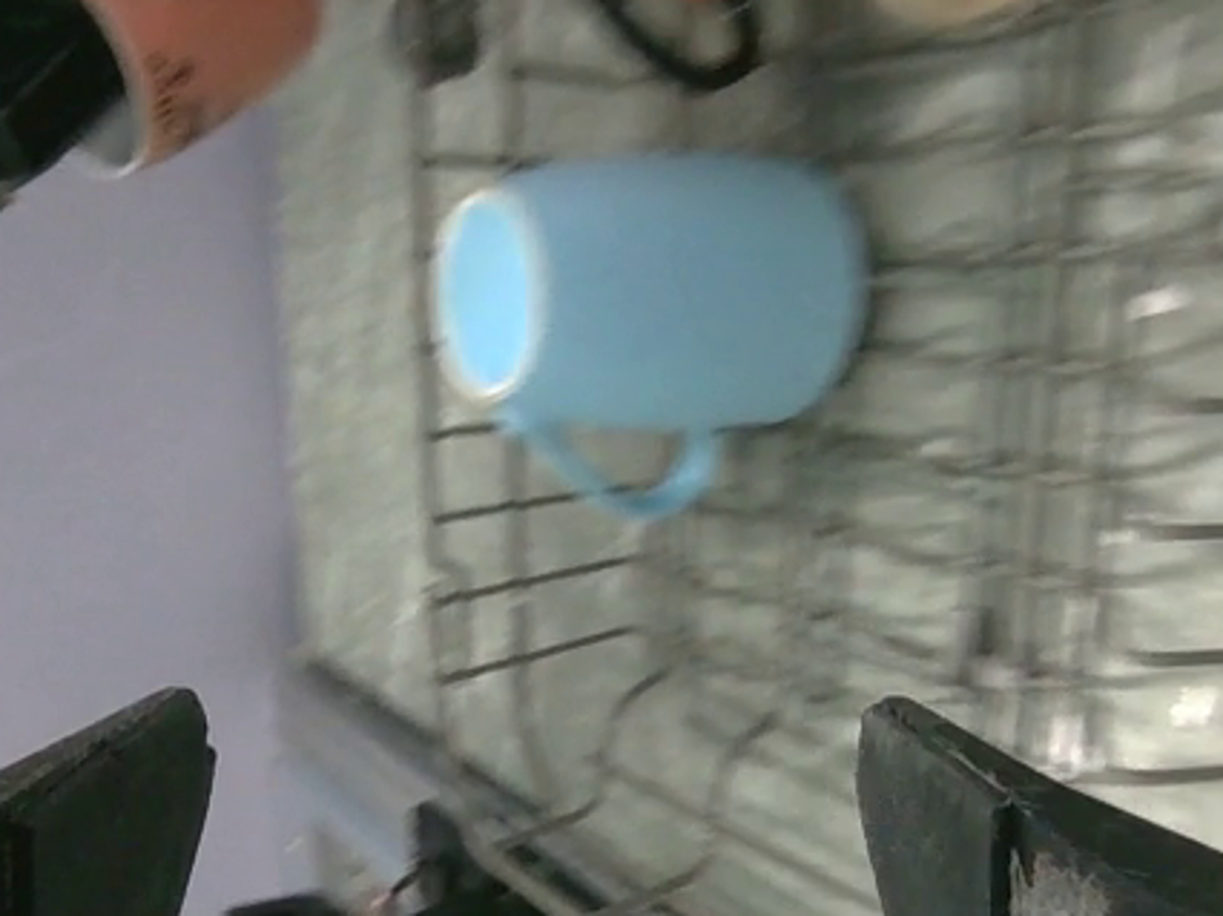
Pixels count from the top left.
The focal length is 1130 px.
1. Looking at this photo, which side of the pink mug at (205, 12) holds the light blue cup, right or left?
Right.
2. If the pink mug drifted to the right in the image, would it gain clearance from the light blue cup?
No.
